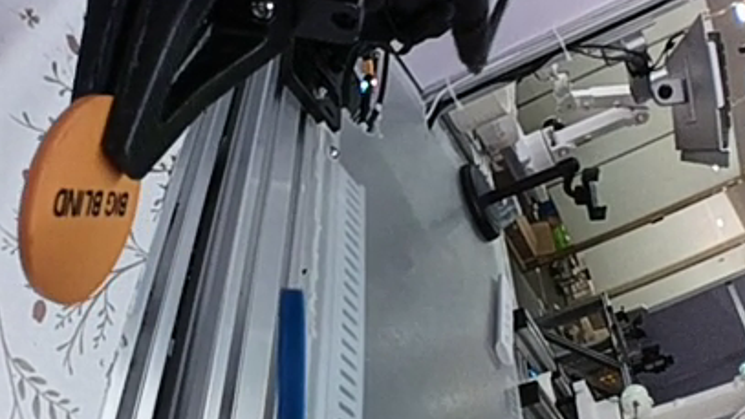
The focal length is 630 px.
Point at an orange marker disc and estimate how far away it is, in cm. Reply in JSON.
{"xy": [79, 202], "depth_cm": 12.9}
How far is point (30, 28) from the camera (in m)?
0.250
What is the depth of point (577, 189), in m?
0.791
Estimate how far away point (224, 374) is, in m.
0.270
